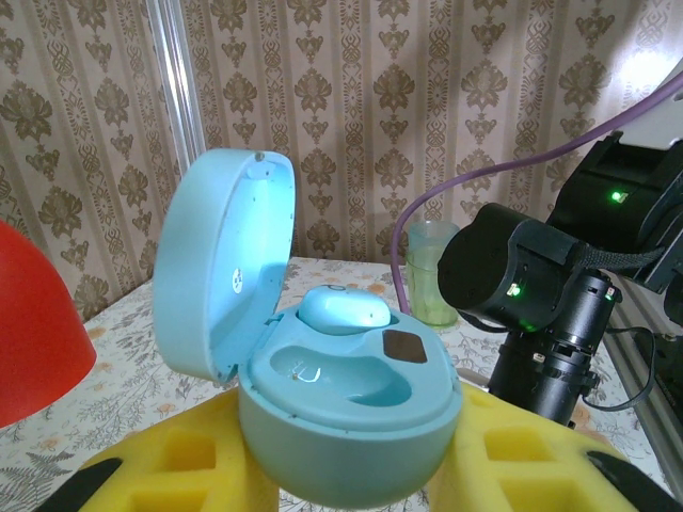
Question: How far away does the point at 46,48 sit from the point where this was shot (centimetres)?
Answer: 54.3 cm

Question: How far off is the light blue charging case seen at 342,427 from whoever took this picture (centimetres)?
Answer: 5.7 cm

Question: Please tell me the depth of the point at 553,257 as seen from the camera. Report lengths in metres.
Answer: 0.244 m

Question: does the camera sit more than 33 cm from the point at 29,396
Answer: no

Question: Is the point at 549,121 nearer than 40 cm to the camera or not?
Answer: no

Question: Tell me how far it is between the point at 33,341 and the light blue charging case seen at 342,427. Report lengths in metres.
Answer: 0.214 m

